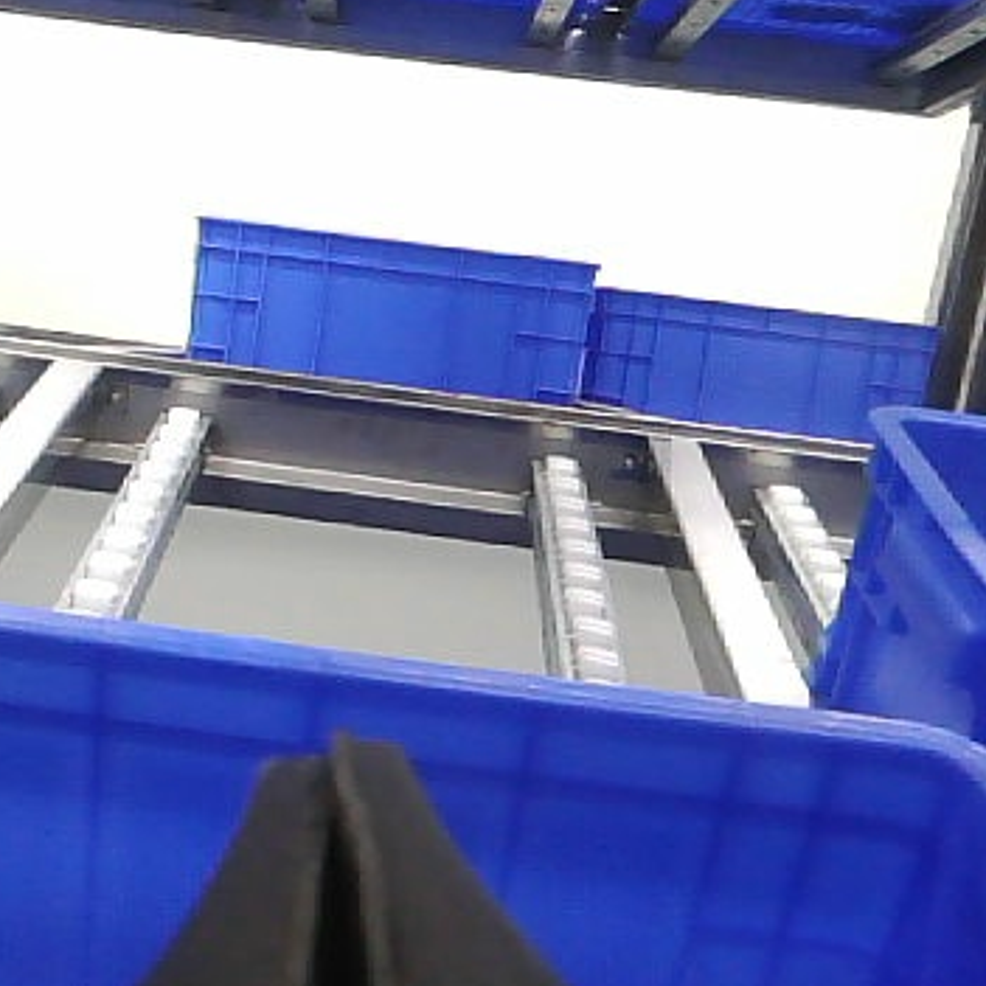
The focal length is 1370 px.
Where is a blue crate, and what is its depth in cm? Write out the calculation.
Pixel: (467, 321)
Endpoints: (198, 288), (583, 335)
Size in pixels = sqrt((583 - 198)^2 + (335 - 288)^2) = 388 px
Actual size: about 36.2 cm
Depth = focal length * actual size / size in pixels = 1370 * 36.2 / 388 = 127.8 cm
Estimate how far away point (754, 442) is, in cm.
100.8
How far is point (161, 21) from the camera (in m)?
1.663
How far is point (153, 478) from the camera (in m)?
0.917
